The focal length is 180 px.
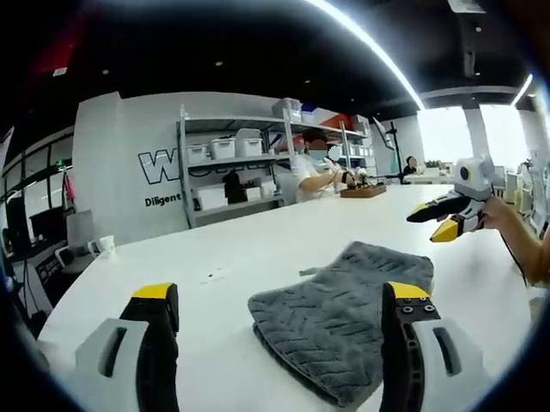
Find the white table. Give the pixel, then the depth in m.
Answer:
[249, 245], 0.547 m

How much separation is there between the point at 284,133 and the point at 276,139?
184mm

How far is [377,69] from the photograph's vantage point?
2.363 m

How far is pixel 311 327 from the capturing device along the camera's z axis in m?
0.158

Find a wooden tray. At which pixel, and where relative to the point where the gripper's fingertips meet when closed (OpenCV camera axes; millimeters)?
[364,192], offset (565, -133, 984)

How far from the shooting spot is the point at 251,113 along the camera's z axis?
113.55 inches

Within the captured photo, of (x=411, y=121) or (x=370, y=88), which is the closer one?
(x=370, y=88)

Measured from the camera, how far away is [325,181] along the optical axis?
130.0 cm

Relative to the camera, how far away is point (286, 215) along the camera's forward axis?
935 millimetres

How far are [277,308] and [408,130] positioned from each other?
5974mm

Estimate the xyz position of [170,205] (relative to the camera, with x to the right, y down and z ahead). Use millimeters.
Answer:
(-1489, 5, 2217)

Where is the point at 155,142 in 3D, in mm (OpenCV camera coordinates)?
(-1703, -865, 2025)

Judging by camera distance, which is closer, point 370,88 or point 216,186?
point 216,186

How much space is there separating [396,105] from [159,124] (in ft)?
18.643

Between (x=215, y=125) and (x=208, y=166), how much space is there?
1.965ft

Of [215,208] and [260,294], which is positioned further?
[215,208]

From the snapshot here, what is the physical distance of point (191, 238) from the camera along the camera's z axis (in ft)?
2.296

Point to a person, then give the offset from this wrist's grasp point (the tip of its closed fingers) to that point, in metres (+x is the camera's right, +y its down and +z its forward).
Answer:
(311, 168), offset (0.281, -0.362, 1.404)

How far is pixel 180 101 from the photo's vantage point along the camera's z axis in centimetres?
216.4

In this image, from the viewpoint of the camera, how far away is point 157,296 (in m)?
0.076

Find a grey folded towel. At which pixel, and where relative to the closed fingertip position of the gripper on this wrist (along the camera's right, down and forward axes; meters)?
(345, 312), offset (0.077, 0.070, 0.046)
